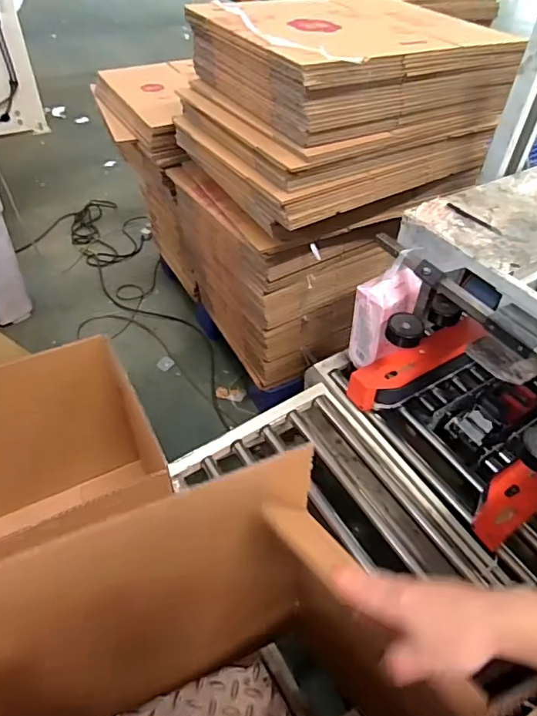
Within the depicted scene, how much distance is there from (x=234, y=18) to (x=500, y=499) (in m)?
1.181

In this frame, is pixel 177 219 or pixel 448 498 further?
pixel 177 219

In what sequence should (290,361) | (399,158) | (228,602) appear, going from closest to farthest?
(228,602), (399,158), (290,361)

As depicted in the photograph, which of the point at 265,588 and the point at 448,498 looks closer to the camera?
the point at 265,588

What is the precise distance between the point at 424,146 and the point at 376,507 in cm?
87.4

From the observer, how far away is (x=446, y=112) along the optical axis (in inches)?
45.35

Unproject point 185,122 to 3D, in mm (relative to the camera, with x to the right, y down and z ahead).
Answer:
(-216, -627, 1280)

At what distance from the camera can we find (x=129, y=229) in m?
2.568

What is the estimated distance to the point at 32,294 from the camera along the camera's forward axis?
2.132m

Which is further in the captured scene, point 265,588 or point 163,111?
point 163,111

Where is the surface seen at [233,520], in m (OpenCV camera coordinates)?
(-0.038, 0.185, 0.579)

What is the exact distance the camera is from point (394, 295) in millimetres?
1008

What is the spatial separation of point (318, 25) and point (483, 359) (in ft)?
2.884

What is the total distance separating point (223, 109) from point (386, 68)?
0.413 meters

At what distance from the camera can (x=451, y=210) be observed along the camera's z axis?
3.344 ft

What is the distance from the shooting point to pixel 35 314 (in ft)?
6.817

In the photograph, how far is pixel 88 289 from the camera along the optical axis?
2.203 meters

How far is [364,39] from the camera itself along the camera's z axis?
3.554 ft

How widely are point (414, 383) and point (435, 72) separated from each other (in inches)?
28.12

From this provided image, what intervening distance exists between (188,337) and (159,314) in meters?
0.182

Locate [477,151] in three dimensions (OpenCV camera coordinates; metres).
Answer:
(0.564, -0.560, 1.264)

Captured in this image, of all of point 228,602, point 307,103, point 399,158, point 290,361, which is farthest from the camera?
point 290,361

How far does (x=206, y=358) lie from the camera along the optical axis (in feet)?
6.460
